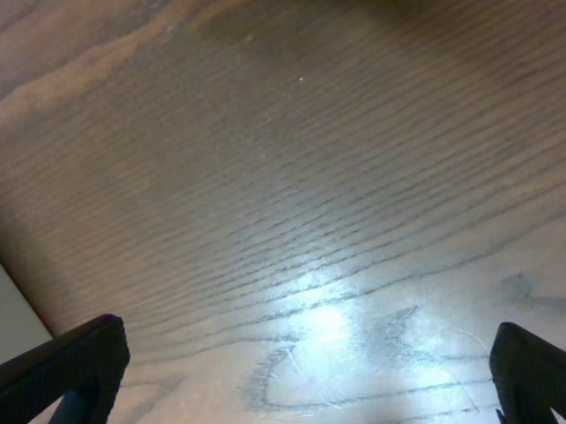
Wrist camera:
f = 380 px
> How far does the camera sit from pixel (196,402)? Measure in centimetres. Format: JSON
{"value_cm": 26.3}
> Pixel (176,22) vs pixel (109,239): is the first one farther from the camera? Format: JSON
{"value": false}
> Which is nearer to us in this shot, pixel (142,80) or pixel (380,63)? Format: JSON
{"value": "pixel (380,63)"}
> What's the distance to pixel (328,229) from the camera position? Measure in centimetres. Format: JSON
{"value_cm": 20.6}
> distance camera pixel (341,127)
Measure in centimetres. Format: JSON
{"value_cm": 18.9}
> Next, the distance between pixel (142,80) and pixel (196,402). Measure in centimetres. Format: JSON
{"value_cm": 20.8}
